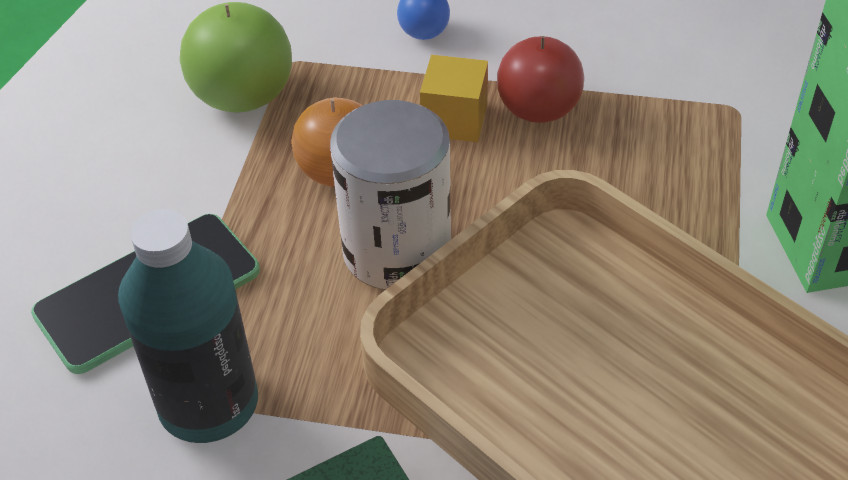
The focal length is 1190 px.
> Between pixel (126, 373) and the bottle seen at (187, 331), what's the distance?
Around 13.6cm.
> Which lies at a shorter distance from the camera: the cube seen at (457, 94) or the bottle seen at (187, 331)?
The bottle.
> Need to know the nearer one: pixel (753, 176) or the can seen at (391, 188).
The can seen at (391, 188).
> does pixel (126, 373) sit further than 100cm away from the lens
Write 1 for yes and 0 for no.
0
> Estimate, in the real 3D scene, the distance from the cube seen at (457, 94) to the can seen at (391, 188).
Around 16.6cm.
